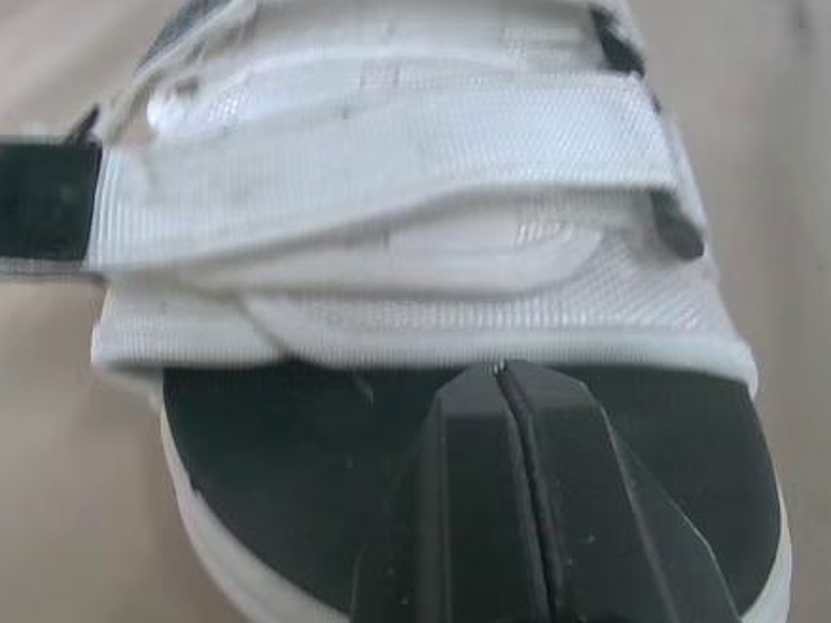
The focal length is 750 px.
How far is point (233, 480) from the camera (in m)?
0.110
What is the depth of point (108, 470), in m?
0.150
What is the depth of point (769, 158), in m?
0.213
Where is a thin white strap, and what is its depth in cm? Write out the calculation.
Pixel: (379, 161)
Edges: (97, 199), (662, 131)
Size in pixels = sqrt((662 - 97)^2 + (199 - 131)^2) = 569 px
True size: about 9.2 cm
Depth = focal length * true size / size in pixels = 750 * 9.2 / 569 = 12.1 cm
